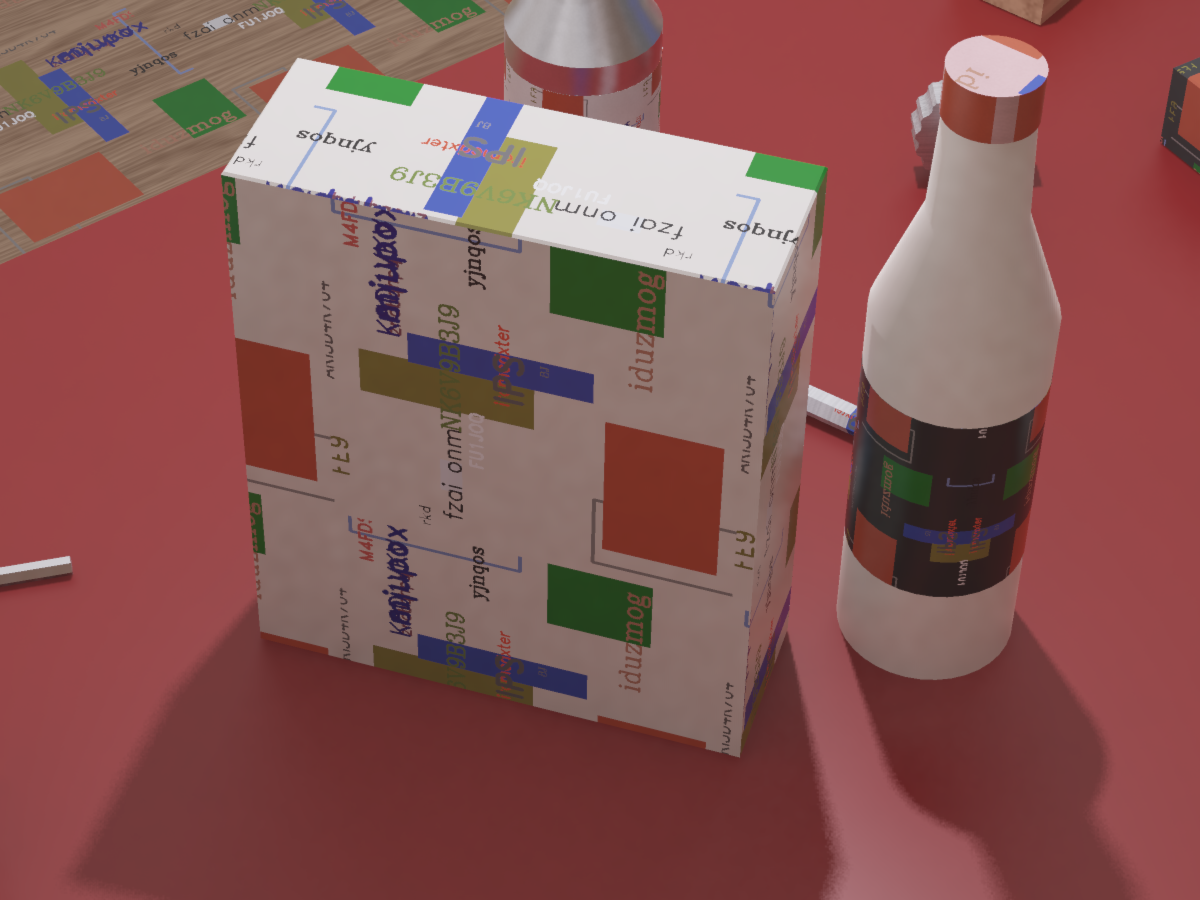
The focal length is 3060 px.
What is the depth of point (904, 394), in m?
0.943
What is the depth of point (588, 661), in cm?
98.7
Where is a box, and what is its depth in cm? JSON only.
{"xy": [523, 397], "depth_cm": 91.7}
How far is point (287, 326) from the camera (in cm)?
92.7
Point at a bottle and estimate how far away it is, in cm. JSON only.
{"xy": [954, 386], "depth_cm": 93.3}
